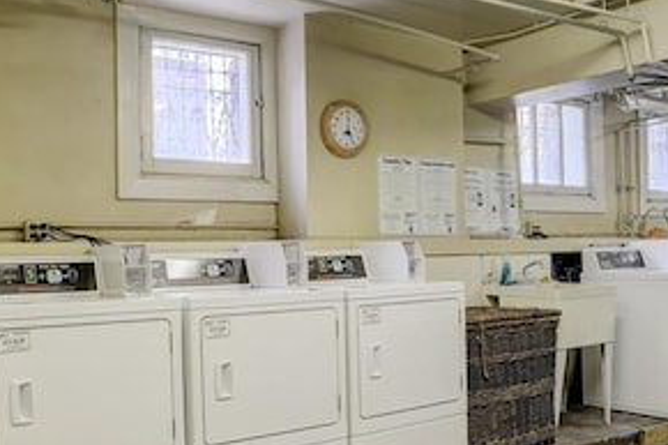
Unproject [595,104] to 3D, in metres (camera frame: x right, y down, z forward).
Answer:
(2.15, -0.96, 6.14)

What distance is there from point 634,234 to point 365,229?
118 inches

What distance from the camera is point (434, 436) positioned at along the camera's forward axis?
11.0ft

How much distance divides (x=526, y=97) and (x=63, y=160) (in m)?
2.90

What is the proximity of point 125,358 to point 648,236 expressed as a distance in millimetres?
5066

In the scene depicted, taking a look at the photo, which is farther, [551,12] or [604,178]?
[604,178]

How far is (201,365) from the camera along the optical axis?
2.67m

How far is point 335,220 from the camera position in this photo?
4.27 metres

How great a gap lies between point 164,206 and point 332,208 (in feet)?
3.14

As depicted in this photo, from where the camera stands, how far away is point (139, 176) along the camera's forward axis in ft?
12.8

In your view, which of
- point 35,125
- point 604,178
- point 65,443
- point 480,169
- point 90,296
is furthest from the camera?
point 604,178

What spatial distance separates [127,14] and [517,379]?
2806 mm

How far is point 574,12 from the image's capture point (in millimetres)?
4203

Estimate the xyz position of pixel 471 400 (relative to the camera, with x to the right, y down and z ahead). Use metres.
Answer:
(0.68, 0.89, 3.62)

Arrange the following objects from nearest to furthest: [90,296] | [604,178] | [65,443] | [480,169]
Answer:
1. [65,443]
2. [90,296]
3. [480,169]
4. [604,178]

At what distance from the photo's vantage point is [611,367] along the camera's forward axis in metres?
4.65

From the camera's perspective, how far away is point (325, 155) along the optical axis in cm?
426

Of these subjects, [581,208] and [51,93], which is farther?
[581,208]

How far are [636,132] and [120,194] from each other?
4477 millimetres

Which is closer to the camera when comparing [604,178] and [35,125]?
[35,125]

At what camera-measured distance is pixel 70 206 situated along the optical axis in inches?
145

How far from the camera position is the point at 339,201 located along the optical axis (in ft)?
14.1

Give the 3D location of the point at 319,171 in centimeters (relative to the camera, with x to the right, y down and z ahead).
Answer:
(-9, -28, 423)
